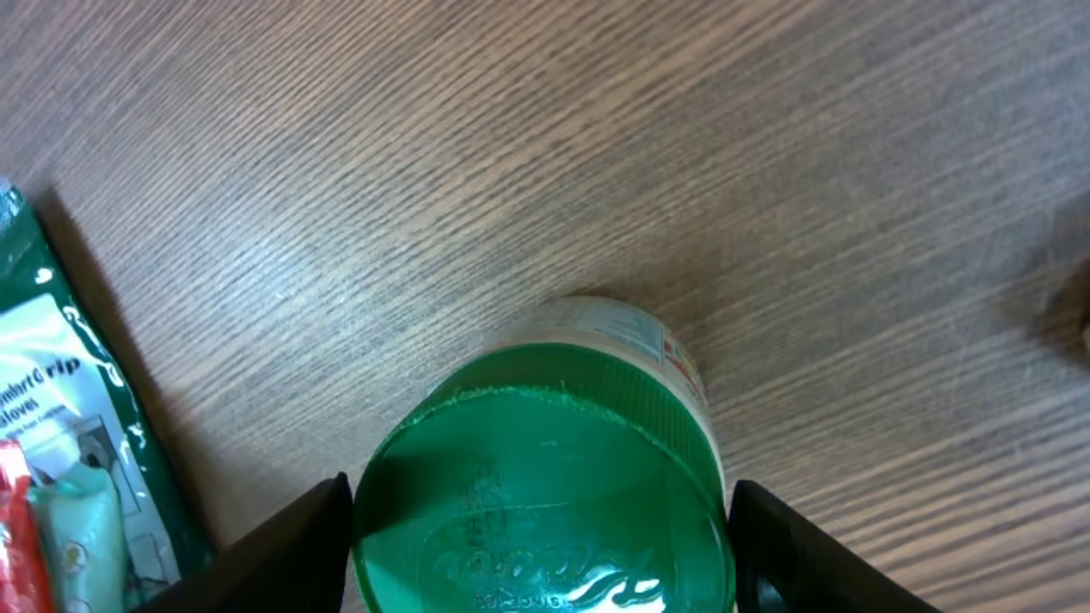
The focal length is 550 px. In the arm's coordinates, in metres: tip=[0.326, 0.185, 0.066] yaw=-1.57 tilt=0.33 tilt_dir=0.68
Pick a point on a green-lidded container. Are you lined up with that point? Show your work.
Green-lidded container: at (539, 492)
Where the gripper would land: (538, 508)
Offset right in the picture ~ 0.002 m
Offset up in the picture ~ 0.008 m
Picture right, in the arm's axes = (cos(yaw), sin(yaw)) = (cos(-1.57), sin(-1.57)) = (0.001, -1.000)
Picture up, in the arm's axes = (-sin(yaw), cos(yaw)) = (1.000, 0.001)
Move = offset right * picture right + offset up * picture up = 0.002 * (0.001, -1.000) + 0.008 * (1.000, 0.001) = (0.008, -0.002) m
Target = tip + move = (0.326, 0.185) + (0.008, -0.002) = (0.334, 0.183) m
Distance to move = sqrt(0.008**2 + (-0.002)**2) = 0.008 m
Lined up (within 0.02 m)? 0.008 < 0.02, so yes
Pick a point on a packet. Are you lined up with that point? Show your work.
Packet: at (74, 419)
Where the gripper would land: (538, 508)
Offset right in the picture ~ -0.190 m
Offset up in the picture ~ -0.027 m, ignoring height (the point only appears above the landing spot because of the viewpoint)
Picture right, in the arm's axes = (cos(yaw), sin(yaw)) = (cos(-1.57), sin(-1.57)) = (0.001, -1.000)
Picture up, in the arm's axes = (-sin(yaw), cos(yaw)) = (1.000, 0.001)
Move = offset right * picture right + offset up * picture up = -0.190 * (0.001, -1.000) + (-0.027) * (1.000, 0.001) = (-0.027, 0.190) m
Target = tip + move = (0.326, 0.185) + (-0.027, 0.190) = (0.299, 0.375) m
Distance to move = sqrt((-0.027)**2 + 0.190**2) = 0.192 m
Lined up (within 0.02 m)? 0.192 >= 0.02, so no
